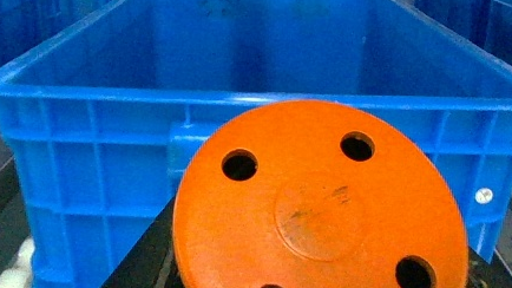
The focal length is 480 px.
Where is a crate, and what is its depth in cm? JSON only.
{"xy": [109, 108], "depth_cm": 25.1}
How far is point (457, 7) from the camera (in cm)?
69.0
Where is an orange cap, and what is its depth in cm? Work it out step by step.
Position in the image: (321, 241)
Opposite edges: (174, 237), (465, 237)
Apparent size = 465 - 174 = 291 px
Actual size ≈ 4.1 cm
Depth = focal length · actual size / apparent size = 480 · 4.1 / 291 = 6.8 cm
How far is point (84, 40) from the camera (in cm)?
38.8
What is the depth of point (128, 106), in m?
0.25
